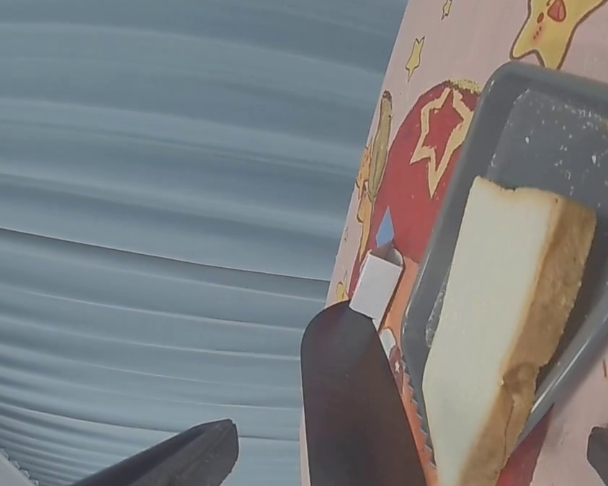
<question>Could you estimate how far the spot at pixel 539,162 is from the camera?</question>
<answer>The depth is 10.6 cm.</answer>
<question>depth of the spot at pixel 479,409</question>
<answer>8.9 cm.</answer>
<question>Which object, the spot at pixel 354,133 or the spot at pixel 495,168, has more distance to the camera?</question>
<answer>The spot at pixel 354,133.</answer>
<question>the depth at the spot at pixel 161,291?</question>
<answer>I'd say 125.1 cm.</answer>
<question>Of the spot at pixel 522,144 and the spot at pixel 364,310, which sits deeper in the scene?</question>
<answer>The spot at pixel 364,310 is further.</answer>
